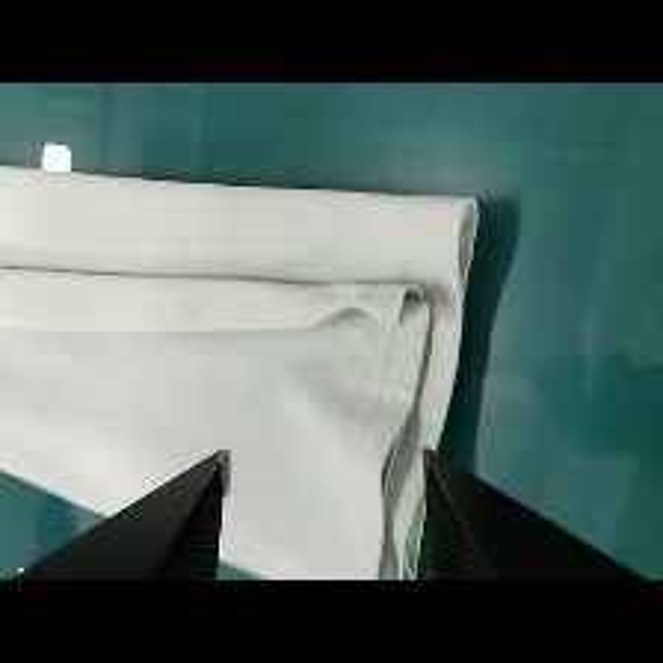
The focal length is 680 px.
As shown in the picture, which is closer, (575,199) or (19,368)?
(575,199)

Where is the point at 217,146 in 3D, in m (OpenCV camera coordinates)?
(-0.031, -0.098, 0.298)

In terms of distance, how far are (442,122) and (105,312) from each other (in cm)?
18.2

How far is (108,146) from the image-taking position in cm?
33.0

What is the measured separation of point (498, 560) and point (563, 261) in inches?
5.46

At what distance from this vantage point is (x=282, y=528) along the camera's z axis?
300 millimetres

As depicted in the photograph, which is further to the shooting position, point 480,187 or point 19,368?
point 19,368

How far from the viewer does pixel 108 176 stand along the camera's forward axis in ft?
1.084

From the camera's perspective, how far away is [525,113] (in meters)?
0.227

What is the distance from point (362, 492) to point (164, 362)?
11.5 cm

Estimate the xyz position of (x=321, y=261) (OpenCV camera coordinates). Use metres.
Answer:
(0.013, -0.043, 0.272)

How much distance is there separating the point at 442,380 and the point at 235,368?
9.4cm

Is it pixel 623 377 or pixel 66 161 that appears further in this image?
pixel 66 161

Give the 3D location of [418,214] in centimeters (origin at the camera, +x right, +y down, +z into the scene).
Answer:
(4.8, -5.6, 24.9)

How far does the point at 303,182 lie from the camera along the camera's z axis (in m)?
0.278

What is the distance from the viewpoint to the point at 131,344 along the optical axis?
33.3 centimetres

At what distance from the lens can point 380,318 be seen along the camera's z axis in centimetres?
26.2

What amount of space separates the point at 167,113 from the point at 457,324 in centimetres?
16.6

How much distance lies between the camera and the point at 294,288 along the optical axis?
0.911 ft

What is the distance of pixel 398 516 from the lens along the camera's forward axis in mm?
271

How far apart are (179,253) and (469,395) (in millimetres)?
143
